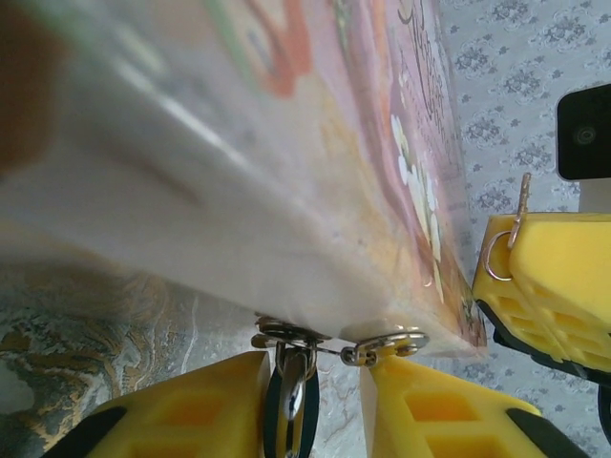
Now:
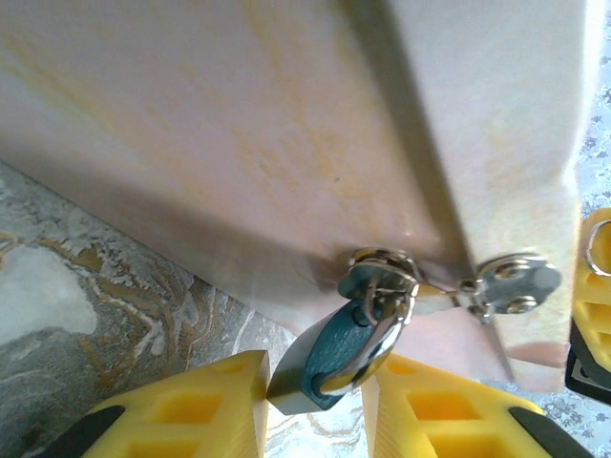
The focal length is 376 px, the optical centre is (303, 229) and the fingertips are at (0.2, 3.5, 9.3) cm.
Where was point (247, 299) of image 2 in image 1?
[188, 326]
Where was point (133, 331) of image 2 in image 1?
[73, 392]
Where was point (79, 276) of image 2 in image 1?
[7, 360]
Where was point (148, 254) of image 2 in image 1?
[77, 316]
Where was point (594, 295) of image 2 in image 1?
[501, 290]
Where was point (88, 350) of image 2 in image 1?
[30, 424]
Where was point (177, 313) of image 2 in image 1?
[117, 360]
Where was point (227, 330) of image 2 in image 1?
[172, 359]
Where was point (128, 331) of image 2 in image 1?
[68, 393]
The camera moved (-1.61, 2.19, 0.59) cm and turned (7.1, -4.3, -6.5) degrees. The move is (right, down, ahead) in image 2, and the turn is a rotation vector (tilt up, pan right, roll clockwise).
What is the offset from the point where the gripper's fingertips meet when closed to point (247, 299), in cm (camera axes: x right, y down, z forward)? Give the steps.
In image 1: (188, 326)
Lens distortion: small
Without the rotation = (188, 326) rotated by (-7.1, 4.3, 6.5) degrees = (201, 362)
Shift in y = 362 - 299 = 63 px
Pixels from centre = 362 - 229 = 133 px
Depth = (focal length · move down - pixels from centre · move ahead) / shift = (376 · 2.19 - 133 · 0.59) / 63 = (823.44 - 78.47) / 63 = 744.97 / 63 = 11.8 cm
Right of the camera = (x - centre x) · depth / focal length = (247 - 303) · 11.8 / 376 = -1.8 cm
Down from the camera = (y - centre y) · depth / focal length = (299 - 229) · 11.8 / 376 = 2.2 cm
From the fingertips = (right, down, depth) - fingertips = (-1.8, 2.2, 11.8) - (0.2, 3.5, 9.3) = (-2.0, -1.3, 2.5) cm
Between the fingers? no
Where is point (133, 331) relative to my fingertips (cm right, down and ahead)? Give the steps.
In image 1: (73, 392)
Lens distortion: small
Without the rotation = (73, 392) rotated by (-7.1, 4.3, 6.5) degrees = (79, 415)
Shift in y = 415 - 331 = 84 px
Pixels from centre = 415 - 229 = 186 px
Depth = (focal length · move down - pixels from centre · move ahead) / shift = (376 · 2.19 - 186 · 0.59) / 84 = (823.44 - 109.74) / 84 = 713.7 / 84 = 8.5 cm
Right of the camera = (x - centre x) · depth / focal length = (133 - 303) · 8.5 / 376 = -3.8 cm
Down from the camera = (y - centre y) · depth / focal length = (331 - 229) · 8.5 / 376 = 2.3 cm
From the fingertips = (right, down, depth) - fingertips = (-3.8, 2.3, 8.5) - (0.2, 3.5, 9.3) = (-4.0, -1.2, -0.8) cm
Between the fingers? maybe
